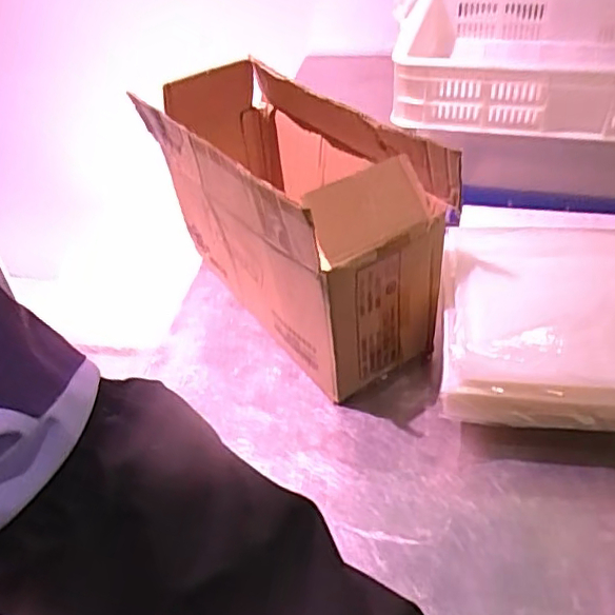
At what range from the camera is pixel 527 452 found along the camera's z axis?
0.653m

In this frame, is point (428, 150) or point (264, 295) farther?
point (264, 295)

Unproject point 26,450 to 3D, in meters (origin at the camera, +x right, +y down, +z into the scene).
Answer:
(-0.102, 0.052, 0.231)

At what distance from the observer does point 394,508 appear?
618mm

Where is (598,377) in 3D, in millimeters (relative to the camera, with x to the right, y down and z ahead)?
(272, 65, 591)

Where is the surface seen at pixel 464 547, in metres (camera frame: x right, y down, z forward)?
(0.143, 0.218, 0.577)

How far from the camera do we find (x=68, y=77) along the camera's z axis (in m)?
0.848

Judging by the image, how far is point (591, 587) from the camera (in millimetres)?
540

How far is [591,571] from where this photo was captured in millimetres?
550

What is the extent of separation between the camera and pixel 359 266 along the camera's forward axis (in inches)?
23.95

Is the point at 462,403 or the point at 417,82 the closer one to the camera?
the point at 462,403

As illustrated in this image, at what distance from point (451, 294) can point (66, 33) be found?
580mm

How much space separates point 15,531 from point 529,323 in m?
0.497

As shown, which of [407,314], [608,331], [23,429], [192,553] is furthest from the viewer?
[407,314]

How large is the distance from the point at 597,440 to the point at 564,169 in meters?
0.539

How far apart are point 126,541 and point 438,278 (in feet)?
1.747

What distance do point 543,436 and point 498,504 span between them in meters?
0.086

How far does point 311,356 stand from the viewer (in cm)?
71.2

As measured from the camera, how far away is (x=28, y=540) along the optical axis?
24.8 cm

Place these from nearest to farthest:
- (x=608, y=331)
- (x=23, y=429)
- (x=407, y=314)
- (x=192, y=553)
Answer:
(x=23, y=429) < (x=192, y=553) < (x=608, y=331) < (x=407, y=314)

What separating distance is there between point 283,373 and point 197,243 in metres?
0.262

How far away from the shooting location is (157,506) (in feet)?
0.820

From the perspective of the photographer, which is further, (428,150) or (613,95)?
(613,95)
